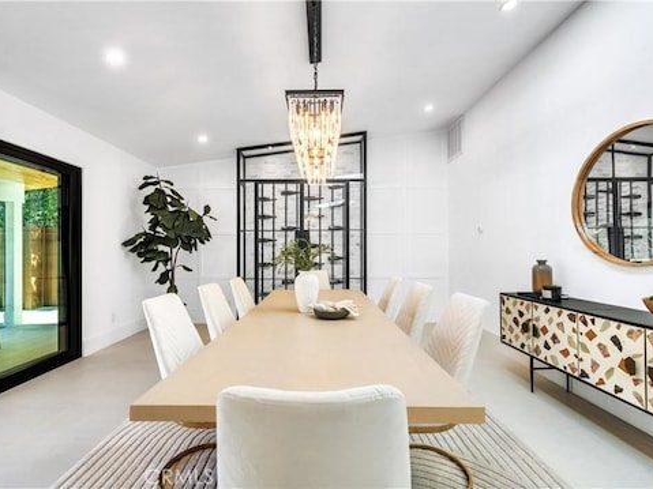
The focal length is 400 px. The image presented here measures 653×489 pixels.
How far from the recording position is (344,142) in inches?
250

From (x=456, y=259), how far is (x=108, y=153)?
505 centimetres

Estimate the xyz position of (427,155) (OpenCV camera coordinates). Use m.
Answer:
(1.64, -1.44, 6.55)

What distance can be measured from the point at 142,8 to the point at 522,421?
12.1ft

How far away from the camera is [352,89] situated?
4.44 metres

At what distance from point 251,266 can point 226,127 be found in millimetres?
2257

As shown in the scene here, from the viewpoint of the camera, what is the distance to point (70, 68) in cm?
298

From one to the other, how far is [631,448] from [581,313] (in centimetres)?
81

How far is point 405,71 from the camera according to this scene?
4.16m

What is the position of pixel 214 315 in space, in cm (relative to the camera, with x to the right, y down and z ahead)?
(-74, 47, 261)

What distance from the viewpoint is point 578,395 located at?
3.29 meters

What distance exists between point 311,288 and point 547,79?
302 cm

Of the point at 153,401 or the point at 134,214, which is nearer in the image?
the point at 153,401

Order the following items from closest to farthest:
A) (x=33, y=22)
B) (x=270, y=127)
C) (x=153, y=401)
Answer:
(x=153, y=401) < (x=33, y=22) < (x=270, y=127)

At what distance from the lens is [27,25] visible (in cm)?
242

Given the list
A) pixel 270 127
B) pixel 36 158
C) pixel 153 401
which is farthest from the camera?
pixel 270 127

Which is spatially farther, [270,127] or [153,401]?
[270,127]

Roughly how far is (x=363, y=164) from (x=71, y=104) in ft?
13.0

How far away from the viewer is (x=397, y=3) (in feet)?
9.72

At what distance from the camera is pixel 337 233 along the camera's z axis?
6.39 metres

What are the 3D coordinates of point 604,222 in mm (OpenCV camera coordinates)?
(2117, -166, 3089)

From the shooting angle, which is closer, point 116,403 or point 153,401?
point 153,401

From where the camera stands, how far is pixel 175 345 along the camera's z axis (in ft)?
6.21
